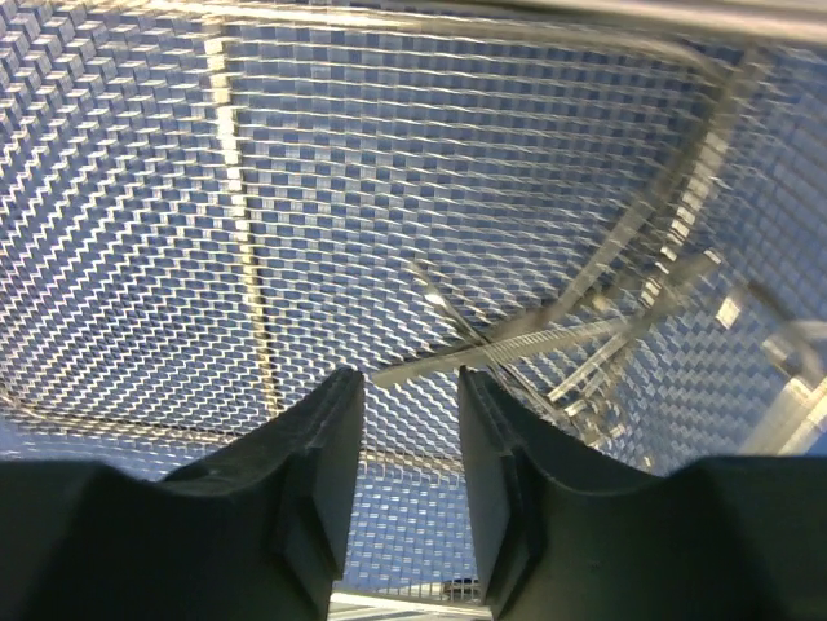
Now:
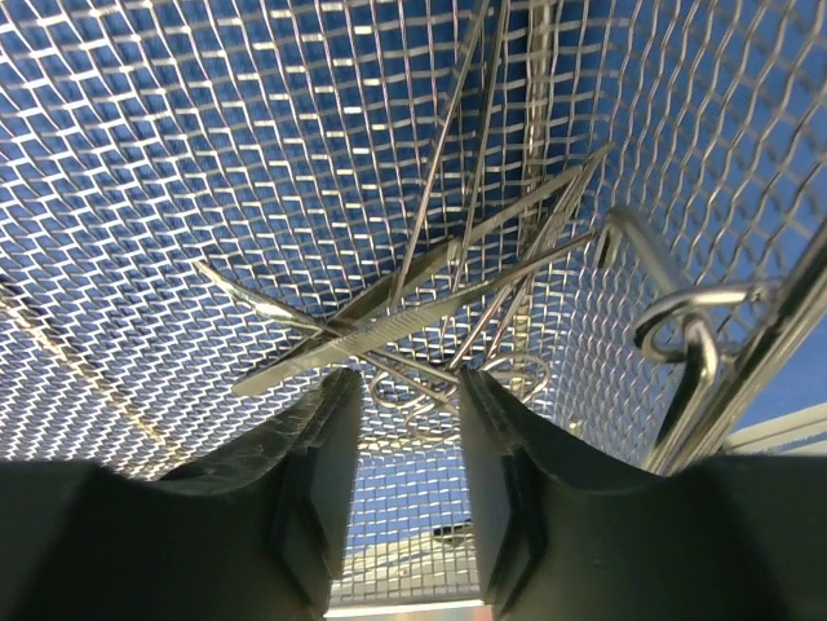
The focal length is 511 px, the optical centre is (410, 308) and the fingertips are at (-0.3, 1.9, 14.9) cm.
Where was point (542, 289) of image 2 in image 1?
[644, 345]
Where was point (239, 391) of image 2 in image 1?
[376, 380]
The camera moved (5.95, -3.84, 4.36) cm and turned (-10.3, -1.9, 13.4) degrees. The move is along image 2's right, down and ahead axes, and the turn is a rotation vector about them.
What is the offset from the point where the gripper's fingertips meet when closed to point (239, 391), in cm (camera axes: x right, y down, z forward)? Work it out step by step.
Same point in image 1: (376, 380)
Lens distortion: small
Without the rotation = (376, 380) rotated by (10.3, 1.9, -13.4) degrees = (400, 292)
Disparity in x = 400 - 239 = 161 px
Pixels from centre = 400 - 410 = -10 px
Depth = (focal length * move right - pixels from centre * move ahead) / disparity = (511 * 5.95 - (-10) * 4.36) / 161 = (3040.45 - (-43.6)) / 161 = 3084.05 / 161 = 19.2 cm
Right of the camera = (x - centre x) * depth / focal length = (239 - 410) * 19.2 / 511 = -6.4 cm
Down from the camera = (y - centre y) * depth / focal length = (391 - 308) * 19.2 / 511 = 3.1 cm
From the fingertips = (right, down, depth) - fingertips = (-6.4, 3.1, 19.2) - (-0.3, 1.9, 14.9) = (-6.1, 1.2, 4.3) cm
Would closing now pinch that exact spot? no
